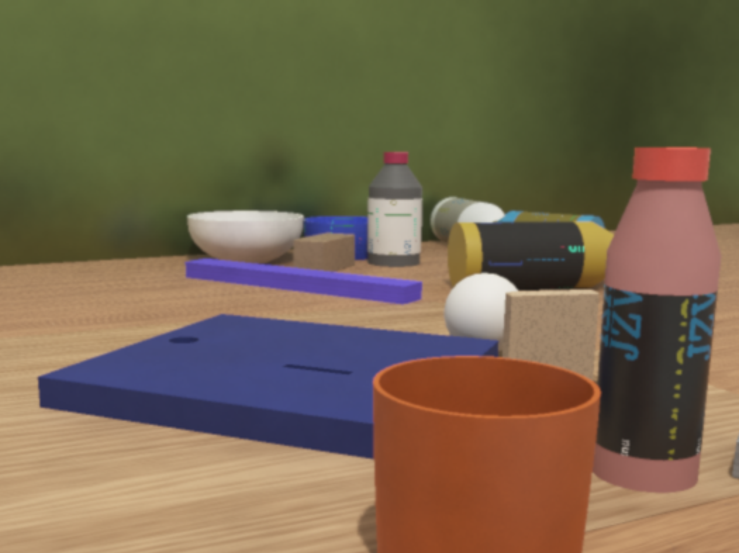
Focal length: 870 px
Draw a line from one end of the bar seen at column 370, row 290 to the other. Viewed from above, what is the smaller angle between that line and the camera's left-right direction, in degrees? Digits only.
32
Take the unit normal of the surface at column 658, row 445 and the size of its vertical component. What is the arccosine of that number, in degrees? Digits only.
90
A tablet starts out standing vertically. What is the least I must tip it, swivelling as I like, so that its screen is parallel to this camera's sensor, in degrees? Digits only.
9
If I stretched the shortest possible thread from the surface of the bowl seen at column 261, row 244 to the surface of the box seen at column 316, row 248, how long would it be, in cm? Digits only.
2.6
